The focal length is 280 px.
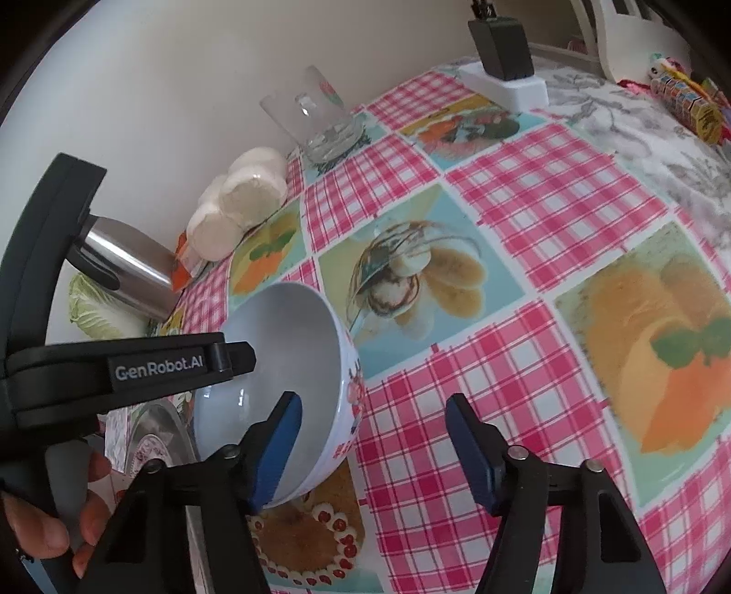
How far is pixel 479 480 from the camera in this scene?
2.71 inches

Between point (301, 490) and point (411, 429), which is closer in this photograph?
point (301, 490)

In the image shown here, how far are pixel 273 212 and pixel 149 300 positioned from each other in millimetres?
283

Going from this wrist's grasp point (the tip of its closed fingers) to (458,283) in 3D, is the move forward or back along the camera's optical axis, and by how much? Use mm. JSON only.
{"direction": "forward", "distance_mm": 19}

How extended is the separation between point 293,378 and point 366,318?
5.7 cm

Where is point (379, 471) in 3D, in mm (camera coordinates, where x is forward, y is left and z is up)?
(128, -5, -76)

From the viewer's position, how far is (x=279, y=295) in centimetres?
14.3

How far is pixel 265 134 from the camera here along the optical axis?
38.2 cm

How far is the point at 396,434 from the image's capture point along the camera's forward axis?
0.436 feet

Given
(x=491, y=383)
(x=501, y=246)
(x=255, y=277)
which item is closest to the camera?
(x=491, y=383)

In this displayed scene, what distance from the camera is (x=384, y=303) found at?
169 millimetres

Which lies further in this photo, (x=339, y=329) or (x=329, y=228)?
(x=329, y=228)

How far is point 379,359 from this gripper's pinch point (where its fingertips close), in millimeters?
31

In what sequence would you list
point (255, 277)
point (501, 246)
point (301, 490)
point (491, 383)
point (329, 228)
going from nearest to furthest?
1. point (301, 490)
2. point (491, 383)
3. point (501, 246)
4. point (329, 228)
5. point (255, 277)

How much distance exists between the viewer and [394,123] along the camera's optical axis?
268 millimetres

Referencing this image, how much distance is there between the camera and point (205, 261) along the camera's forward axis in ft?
1.153

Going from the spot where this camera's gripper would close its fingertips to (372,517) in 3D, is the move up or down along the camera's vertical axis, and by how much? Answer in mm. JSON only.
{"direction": "down", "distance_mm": 64}

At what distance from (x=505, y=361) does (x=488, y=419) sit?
0.028 meters

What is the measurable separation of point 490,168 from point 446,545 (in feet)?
0.763

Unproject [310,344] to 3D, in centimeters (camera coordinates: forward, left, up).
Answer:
(14.2, 3.1, -1.2)

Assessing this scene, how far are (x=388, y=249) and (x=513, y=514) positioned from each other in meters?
0.169

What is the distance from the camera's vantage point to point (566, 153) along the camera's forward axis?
0.140 meters

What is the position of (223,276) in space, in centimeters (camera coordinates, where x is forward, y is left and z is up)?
(30.5, 17.9, 5.5)

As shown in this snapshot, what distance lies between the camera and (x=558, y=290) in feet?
0.382

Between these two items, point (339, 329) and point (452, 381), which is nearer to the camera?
point (339, 329)

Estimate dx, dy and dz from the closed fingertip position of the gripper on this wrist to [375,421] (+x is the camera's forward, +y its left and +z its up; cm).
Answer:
(1.2, -0.2, -1.6)

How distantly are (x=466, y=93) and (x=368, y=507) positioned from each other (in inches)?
15.35
